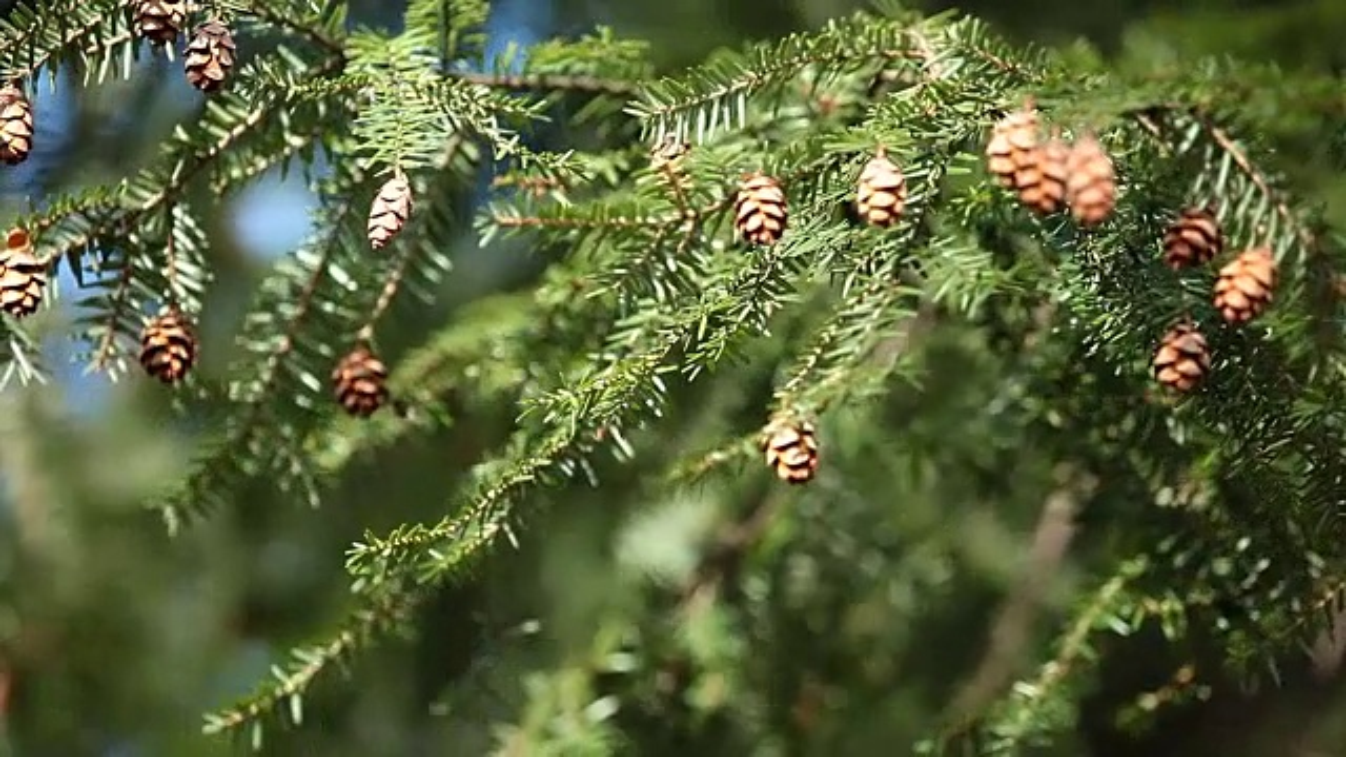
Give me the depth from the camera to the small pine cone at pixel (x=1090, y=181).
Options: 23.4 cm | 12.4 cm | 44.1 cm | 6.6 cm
44.1 cm
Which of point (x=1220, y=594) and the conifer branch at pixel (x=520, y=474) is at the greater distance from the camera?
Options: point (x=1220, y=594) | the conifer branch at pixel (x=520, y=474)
point (x=1220, y=594)
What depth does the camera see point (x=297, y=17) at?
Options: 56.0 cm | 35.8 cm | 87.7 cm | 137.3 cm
56.0 cm
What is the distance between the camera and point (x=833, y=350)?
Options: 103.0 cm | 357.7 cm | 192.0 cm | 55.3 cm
55.3 cm
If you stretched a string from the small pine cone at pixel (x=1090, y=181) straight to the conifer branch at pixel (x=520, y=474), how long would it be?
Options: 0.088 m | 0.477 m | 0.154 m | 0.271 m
0.154 m
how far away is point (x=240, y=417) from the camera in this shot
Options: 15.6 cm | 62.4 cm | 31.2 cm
62.4 cm
